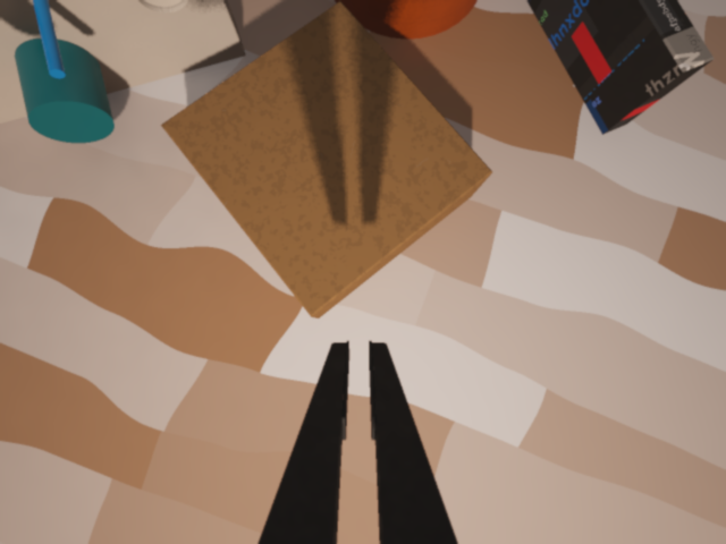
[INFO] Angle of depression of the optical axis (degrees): 82°
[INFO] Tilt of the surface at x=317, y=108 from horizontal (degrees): 0°
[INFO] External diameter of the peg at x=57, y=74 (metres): 0.005 metres
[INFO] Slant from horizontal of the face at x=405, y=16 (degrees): 90°
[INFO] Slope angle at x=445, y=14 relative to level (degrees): 90°
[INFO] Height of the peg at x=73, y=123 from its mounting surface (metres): 0.031 metres
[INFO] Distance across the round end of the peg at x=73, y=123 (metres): 0.031 metres
